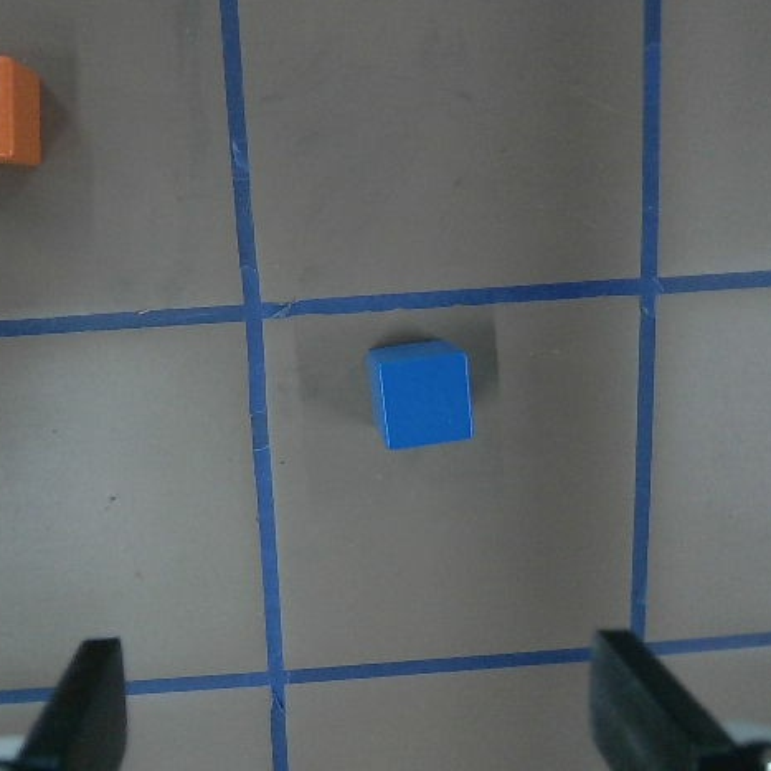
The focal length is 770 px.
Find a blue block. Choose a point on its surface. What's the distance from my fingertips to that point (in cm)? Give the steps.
Where the fingertips would meet: pixel (352, 651), depth: about 16.0 cm
Blue block: pixel (421, 382), depth: about 41.3 cm
Forward = object depth - fingertip depth = 41.3 - 16.0 = 25.3 cm
Right of the fingertips: about 5.6 cm
Down from the fingertips: about -5.4 cm
Distance = sqrt(forward^2 + right^2 + down^2) = sqrt(25.3^2 + 5.6^2 + (-5.4)^2) = 26.5 cm
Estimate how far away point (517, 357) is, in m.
0.461
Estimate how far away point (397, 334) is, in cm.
45.7
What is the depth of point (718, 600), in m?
0.496
